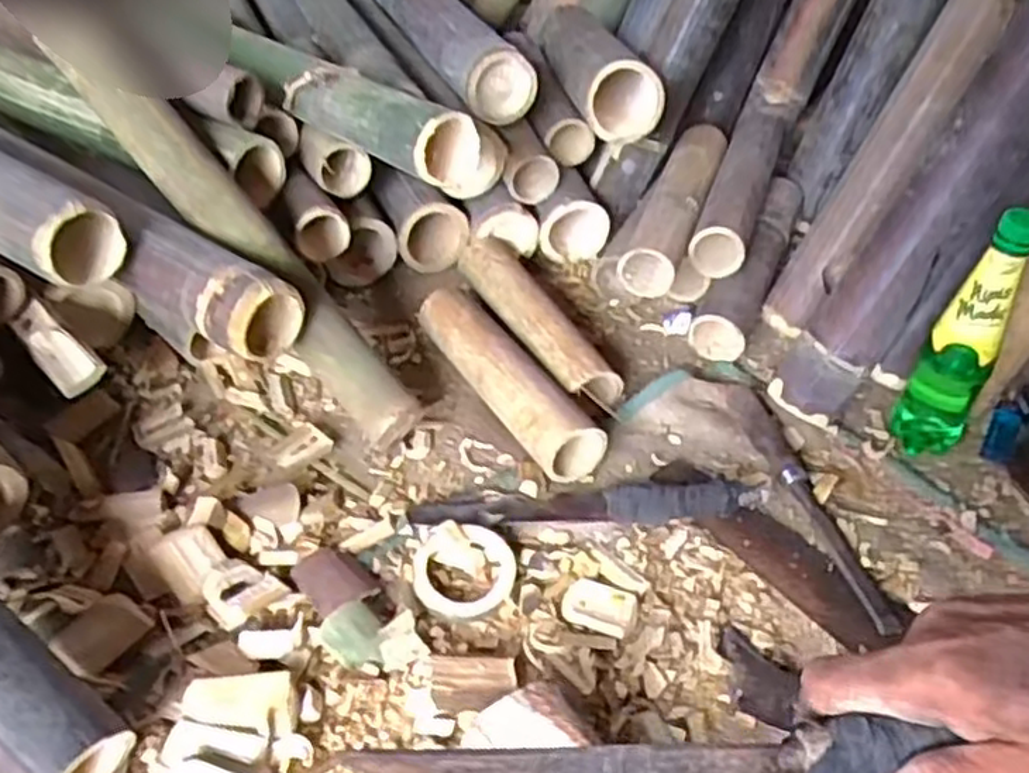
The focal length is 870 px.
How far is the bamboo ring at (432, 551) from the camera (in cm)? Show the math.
Endpoints: (412, 571), (517, 571)
Real size ≈ 7.5 cm
Size in the image = 517 - 412 = 105 px
Depth = focal length * real size / size in the image = 870 * 7.5 / 105 = 62.1 cm
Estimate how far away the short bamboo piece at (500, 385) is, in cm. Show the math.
Endpoints: (423, 299), (593, 471)
Real size ≈ 21.1 cm
Size in the image = sqrt((593 - 423)^2 + (471 - 299)^2) = 242 px
Depth = focal length * real size / size in the image = 870 * 21.1 / 242 = 75.9 cm
